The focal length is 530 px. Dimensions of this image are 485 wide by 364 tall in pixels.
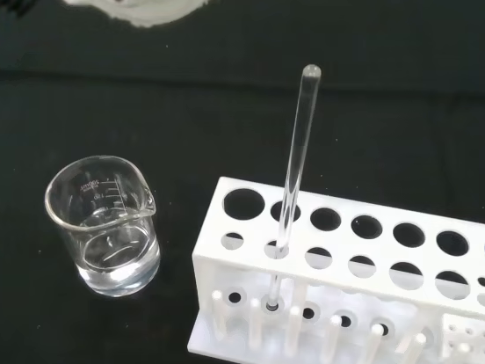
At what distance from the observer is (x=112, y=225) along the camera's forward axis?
357 mm

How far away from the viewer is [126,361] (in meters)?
0.397

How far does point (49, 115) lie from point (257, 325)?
32.7 centimetres

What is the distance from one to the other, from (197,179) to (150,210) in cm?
13.7

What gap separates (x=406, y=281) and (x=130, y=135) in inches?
12.47

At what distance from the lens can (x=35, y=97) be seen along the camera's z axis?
22.82 inches

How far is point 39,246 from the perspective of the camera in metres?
0.461

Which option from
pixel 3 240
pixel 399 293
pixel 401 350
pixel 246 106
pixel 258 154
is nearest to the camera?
pixel 399 293

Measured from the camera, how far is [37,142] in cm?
53.8

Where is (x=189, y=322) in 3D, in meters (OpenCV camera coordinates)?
(-0.041, 0.109, 0.416)

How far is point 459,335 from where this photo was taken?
15.36 inches

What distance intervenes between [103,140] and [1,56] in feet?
0.618

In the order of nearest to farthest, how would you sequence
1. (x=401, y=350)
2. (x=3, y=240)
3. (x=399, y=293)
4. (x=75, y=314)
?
(x=399, y=293), (x=401, y=350), (x=75, y=314), (x=3, y=240)

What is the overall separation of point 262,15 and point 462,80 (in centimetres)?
25.0

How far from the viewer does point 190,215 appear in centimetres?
48.0

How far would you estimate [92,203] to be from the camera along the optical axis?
42.5 centimetres

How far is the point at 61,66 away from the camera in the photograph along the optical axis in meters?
0.613

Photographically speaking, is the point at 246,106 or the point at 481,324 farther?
the point at 246,106

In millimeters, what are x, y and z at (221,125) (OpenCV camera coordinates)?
(-22, -58, 553)

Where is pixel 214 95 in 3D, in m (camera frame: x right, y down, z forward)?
(-0.031, -0.094, 0.582)

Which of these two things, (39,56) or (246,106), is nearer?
(246,106)

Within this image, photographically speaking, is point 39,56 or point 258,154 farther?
point 39,56

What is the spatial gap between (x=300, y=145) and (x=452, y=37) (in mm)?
473
